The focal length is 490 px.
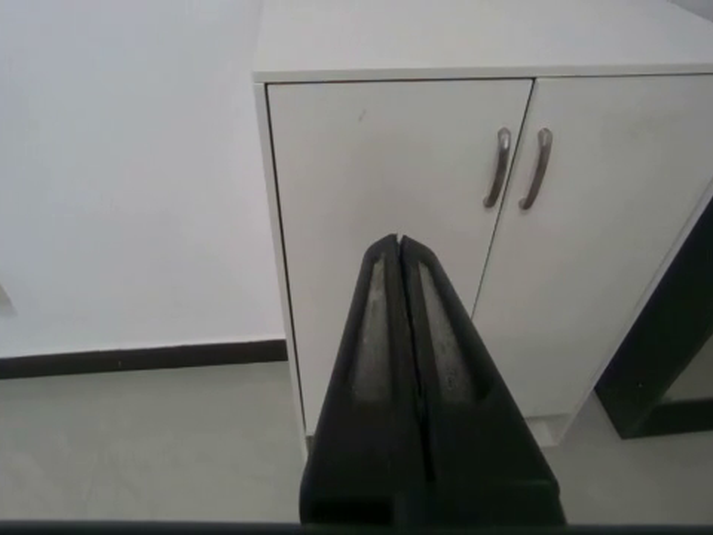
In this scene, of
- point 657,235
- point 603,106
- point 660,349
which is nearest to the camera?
point 603,106

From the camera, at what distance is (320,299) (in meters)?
0.597

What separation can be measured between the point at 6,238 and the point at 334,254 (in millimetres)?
639

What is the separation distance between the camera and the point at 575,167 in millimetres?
518

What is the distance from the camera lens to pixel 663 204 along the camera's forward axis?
0.574m

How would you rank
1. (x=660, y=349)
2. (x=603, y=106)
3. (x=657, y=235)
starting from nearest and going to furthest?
(x=603, y=106) < (x=657, y=235) < (x=660, y=349)

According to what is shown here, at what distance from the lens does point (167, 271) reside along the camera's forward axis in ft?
3.007

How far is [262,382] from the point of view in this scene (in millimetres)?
1083

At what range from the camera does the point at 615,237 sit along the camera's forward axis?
60.0 cm

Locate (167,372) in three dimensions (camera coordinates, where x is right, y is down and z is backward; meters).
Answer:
(-0.427, 0.236, -1.095)

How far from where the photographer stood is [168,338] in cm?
104.0

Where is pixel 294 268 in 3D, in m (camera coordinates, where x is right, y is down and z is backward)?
(-0.070, 0.001, -0.554)

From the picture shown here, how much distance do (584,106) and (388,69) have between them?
0.662 ft

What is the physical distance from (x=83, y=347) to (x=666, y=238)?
1.077 meters

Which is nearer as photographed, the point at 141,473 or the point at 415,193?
the point at 415,193

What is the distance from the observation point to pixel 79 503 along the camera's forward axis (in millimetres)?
904

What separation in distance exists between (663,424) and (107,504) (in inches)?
43.75

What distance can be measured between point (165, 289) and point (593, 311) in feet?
2.483

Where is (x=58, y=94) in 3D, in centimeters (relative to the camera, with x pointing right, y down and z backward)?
(-41.8, -24.3, -68.5)

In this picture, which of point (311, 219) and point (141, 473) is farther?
point (141, 473)

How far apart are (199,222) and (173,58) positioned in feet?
0.908

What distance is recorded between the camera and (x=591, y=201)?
55.5 cm

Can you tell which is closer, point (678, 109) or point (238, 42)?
point (678, 109)
